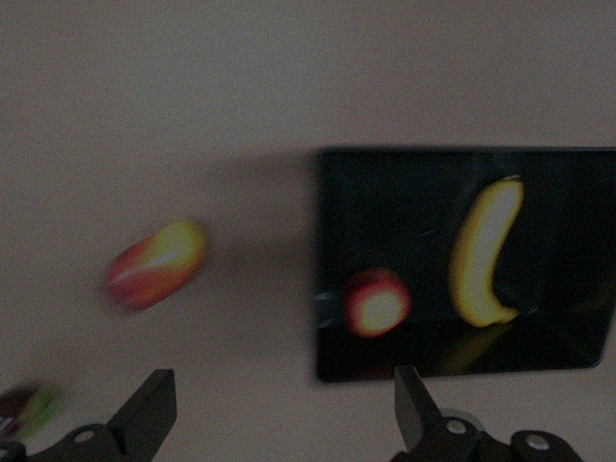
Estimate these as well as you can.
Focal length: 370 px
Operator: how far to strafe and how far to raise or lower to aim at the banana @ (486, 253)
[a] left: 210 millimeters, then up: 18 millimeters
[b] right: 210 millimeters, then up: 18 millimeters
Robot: [b]
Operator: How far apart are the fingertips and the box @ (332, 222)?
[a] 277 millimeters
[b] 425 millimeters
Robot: [a]
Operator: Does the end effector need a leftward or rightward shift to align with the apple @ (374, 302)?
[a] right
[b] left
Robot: [a]
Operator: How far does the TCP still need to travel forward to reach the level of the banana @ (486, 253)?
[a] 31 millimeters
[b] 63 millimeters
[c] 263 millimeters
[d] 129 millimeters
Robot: [c]
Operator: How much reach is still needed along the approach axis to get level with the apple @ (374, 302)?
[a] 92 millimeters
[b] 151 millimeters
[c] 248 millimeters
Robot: [c]
